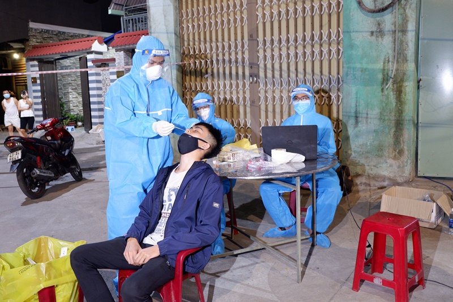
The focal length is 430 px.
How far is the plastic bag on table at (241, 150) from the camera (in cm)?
321.9
